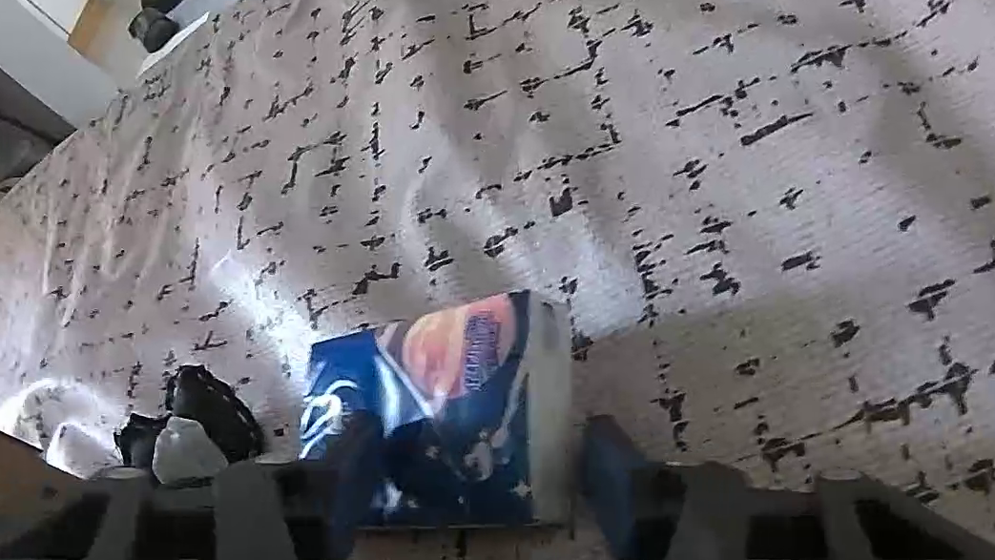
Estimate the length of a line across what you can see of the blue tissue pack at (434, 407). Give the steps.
Actual span ≈ 4.6 cm
Edge pixels: (433, 313), (437, 526)
Span in the image = √((437 − 433)² + (526 − 313)²) = 213 px
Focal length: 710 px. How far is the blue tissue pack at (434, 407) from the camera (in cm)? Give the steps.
Distance from the camera = focal length × actual span / span in the image = 710 × 4.6 / 213 = 15.3 cm
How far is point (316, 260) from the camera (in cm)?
24.6
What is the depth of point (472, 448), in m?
0.139
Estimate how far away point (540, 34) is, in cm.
25.0
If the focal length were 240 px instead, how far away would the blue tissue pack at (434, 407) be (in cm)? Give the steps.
Distance from the camera = focal length × actual span / span in the image = 240 × 4.6 / 213 = 5.2 cm
